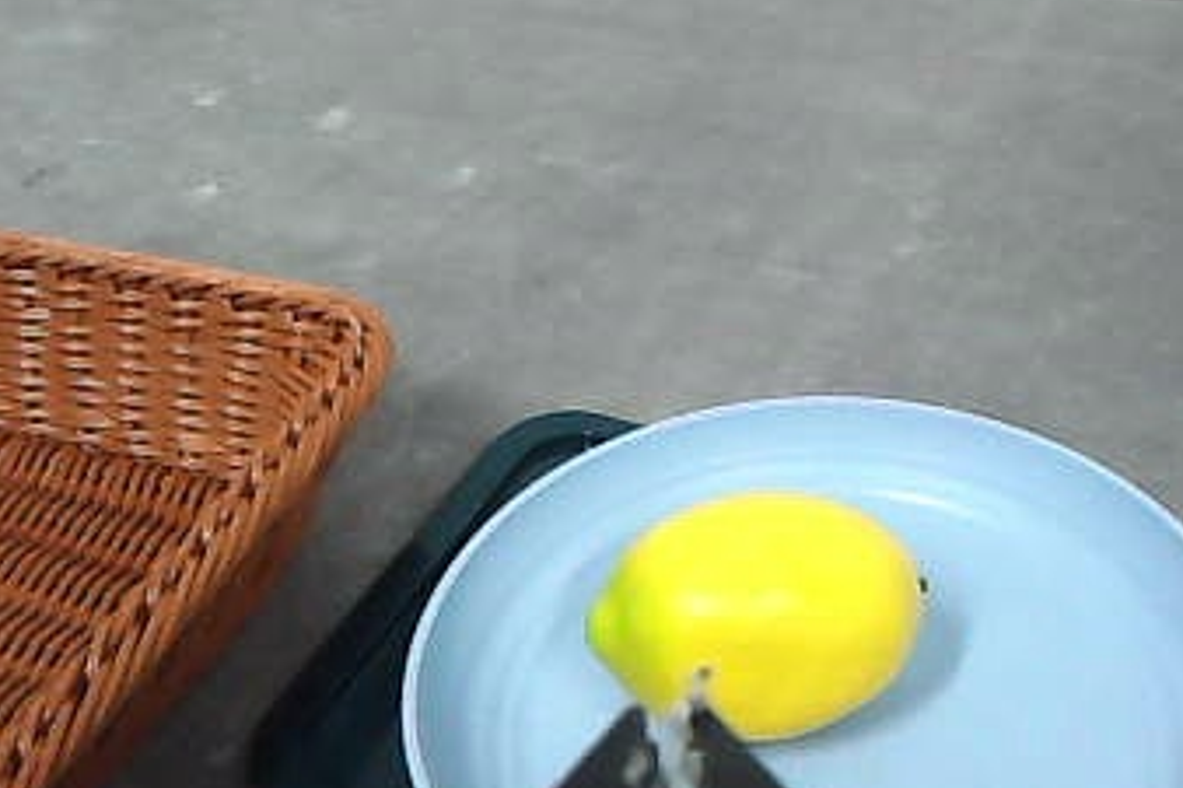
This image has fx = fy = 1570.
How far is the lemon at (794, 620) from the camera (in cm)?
35.6
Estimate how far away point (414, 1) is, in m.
0.75
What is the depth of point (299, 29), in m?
0.73
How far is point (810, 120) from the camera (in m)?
0.63
